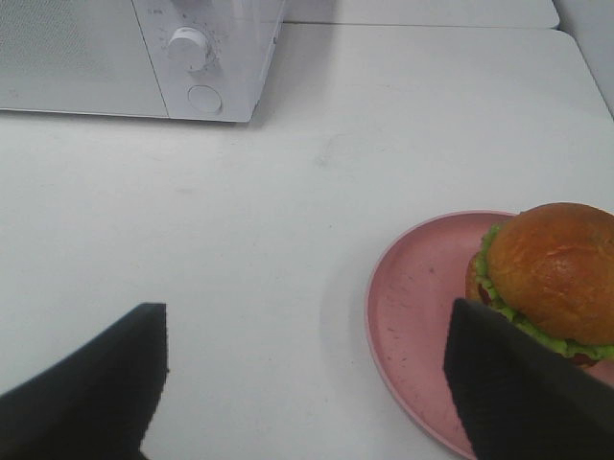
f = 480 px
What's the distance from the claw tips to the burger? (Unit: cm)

24.2 cm

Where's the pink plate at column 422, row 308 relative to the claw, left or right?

right

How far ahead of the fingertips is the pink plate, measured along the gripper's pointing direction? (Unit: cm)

23.4 cm

